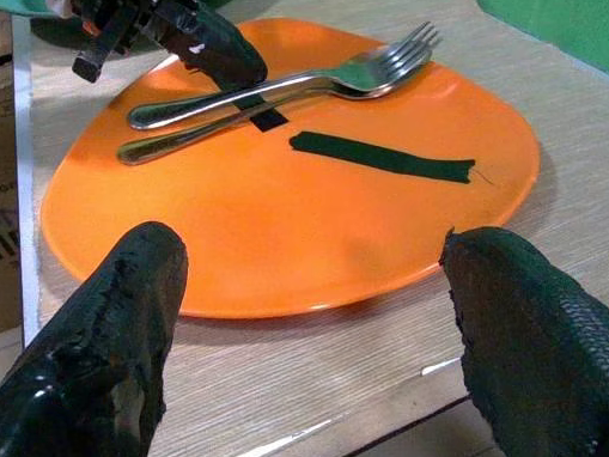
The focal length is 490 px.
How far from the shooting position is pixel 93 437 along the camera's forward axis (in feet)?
0.20

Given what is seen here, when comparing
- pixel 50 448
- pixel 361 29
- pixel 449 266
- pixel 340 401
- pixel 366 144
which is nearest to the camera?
pixel 50 448

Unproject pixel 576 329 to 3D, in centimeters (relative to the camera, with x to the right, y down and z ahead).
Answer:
(3.6, 1.3, 6.7)

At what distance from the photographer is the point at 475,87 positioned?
260 mm

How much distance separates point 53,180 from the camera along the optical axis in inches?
9.13

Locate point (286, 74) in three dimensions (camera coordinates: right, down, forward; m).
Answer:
(-0.011, -0.094, 0.289)

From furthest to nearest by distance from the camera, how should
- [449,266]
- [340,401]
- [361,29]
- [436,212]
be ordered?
[361,29]
[436,212]
[340,401]
[449,266]

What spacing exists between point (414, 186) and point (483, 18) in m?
0.19

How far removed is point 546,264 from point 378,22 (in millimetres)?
307

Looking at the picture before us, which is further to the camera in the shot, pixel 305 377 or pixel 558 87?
pixel 558 87

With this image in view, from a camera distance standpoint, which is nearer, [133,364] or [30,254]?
[133,364]

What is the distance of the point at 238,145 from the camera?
252 mm

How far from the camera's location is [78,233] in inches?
8.15

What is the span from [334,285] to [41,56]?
31.3cm

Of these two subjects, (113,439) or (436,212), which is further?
(436,212)

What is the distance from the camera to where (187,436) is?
154mm

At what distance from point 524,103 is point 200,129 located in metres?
0.18

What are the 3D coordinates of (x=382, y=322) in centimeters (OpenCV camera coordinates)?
(2.8, 3.4, 17.8)

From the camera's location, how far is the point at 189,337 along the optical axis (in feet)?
0.58

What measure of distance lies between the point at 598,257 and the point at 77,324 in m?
0.20

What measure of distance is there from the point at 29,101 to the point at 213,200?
18.1cm

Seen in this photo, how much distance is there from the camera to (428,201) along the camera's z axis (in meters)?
0.21

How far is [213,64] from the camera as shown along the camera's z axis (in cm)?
25.3
